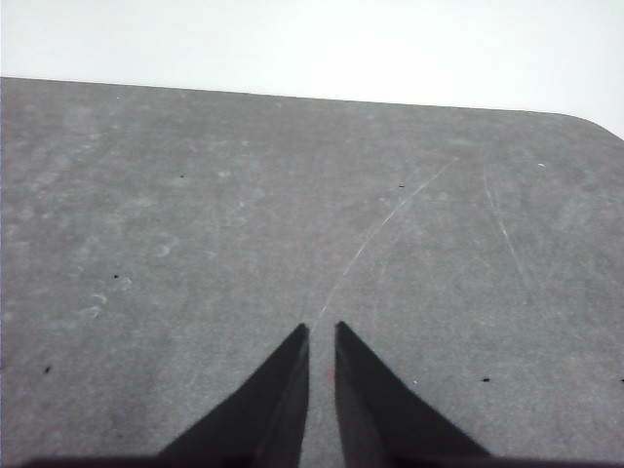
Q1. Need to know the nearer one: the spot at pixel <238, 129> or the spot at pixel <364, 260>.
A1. the spot at pixel <364, 260>

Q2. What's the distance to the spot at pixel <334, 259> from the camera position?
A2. approximately 34.9 centimetres

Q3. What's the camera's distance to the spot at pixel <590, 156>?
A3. approximately 59.3 centimetres

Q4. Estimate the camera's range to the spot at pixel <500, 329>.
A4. approximately 30.2 centimetres

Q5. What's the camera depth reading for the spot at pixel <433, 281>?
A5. approximately 33.8 centimetres

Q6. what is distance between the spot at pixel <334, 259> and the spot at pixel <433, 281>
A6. approximately 7.8 centimetres

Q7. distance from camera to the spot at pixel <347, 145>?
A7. approximately 54.9 centimetres

